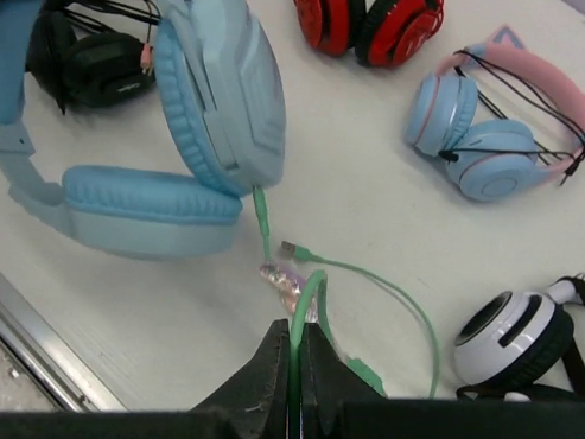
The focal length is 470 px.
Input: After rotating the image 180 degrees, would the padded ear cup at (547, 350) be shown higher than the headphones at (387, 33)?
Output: Yes
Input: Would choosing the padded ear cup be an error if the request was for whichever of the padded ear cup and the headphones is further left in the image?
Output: Yes
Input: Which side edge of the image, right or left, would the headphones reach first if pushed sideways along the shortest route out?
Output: Right
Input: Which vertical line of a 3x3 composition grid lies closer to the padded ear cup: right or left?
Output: Right
